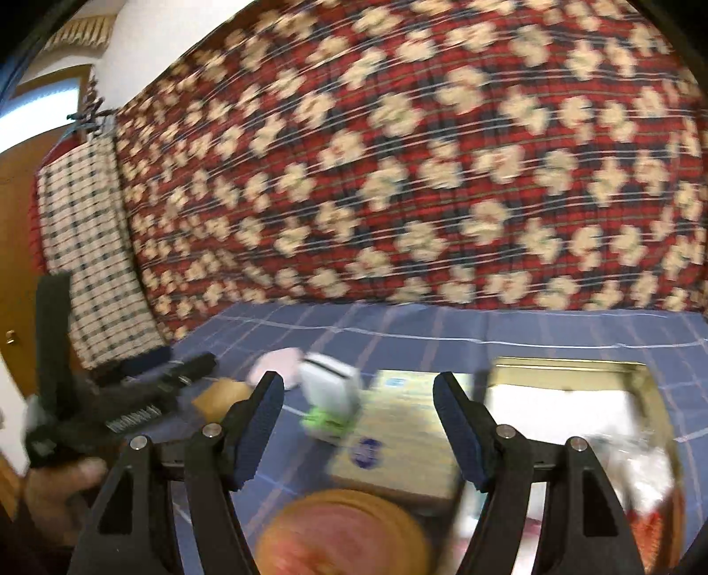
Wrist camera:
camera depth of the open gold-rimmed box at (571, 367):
215 millimeters
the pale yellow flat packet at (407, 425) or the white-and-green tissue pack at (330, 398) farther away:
the white-and-green tissue pack
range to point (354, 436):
201 millimeters
